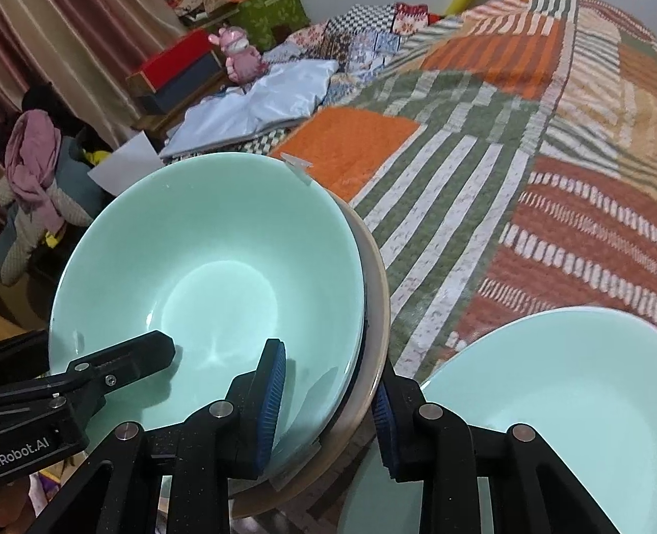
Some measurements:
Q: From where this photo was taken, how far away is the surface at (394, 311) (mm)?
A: ~166 mm
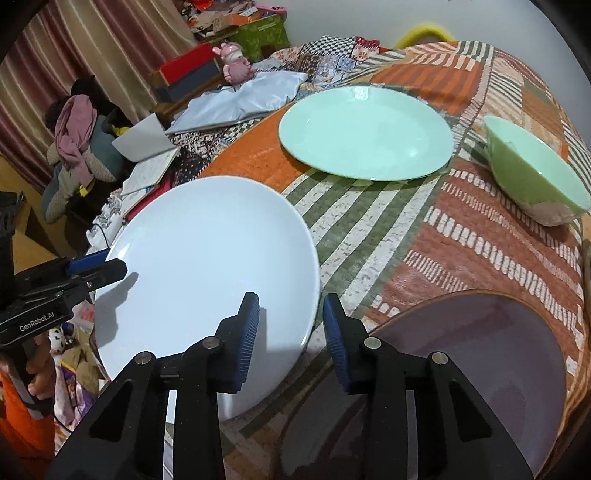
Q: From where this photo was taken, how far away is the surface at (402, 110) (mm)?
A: ~213 mm
